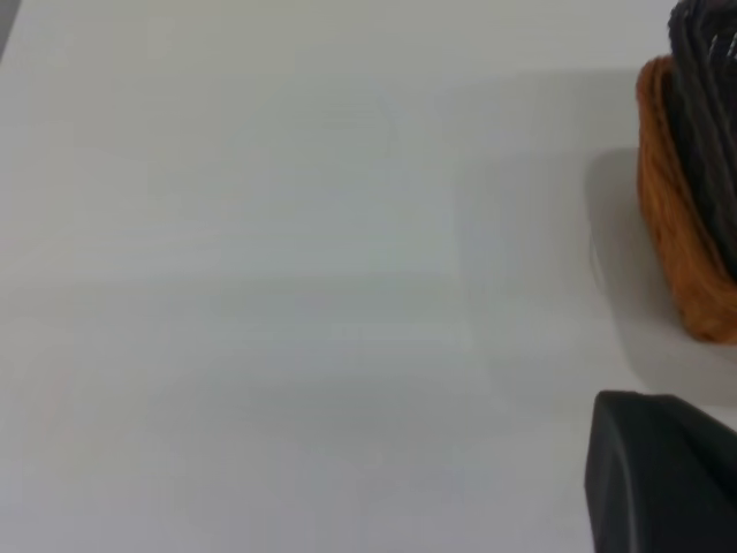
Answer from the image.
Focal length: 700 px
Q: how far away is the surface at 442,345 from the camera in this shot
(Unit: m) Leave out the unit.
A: 0.435
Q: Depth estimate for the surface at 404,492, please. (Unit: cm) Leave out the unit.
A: 38.6
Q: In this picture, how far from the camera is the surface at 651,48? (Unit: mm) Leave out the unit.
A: 577
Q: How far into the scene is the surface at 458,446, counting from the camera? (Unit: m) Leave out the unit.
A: 0.401
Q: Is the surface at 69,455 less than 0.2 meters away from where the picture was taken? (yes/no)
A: no
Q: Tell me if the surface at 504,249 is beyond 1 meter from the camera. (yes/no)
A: no
